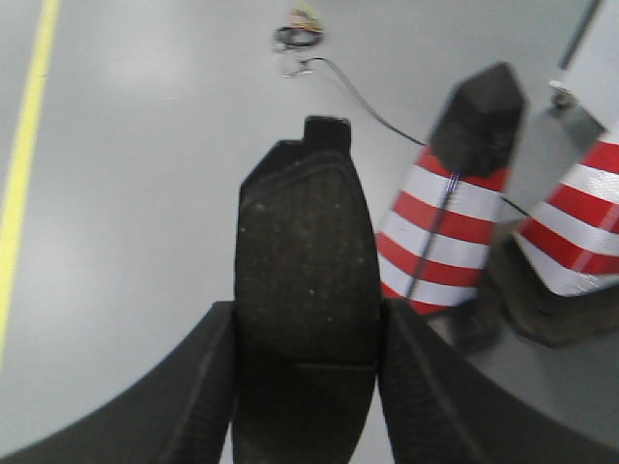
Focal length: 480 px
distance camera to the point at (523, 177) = 1.67 m
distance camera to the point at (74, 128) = 1.67 m
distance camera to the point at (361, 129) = 1.76 m
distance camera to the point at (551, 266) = 1.12 m
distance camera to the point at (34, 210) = 1.41 m
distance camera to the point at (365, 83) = 1.97 m
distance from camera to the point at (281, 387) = 0.13 m
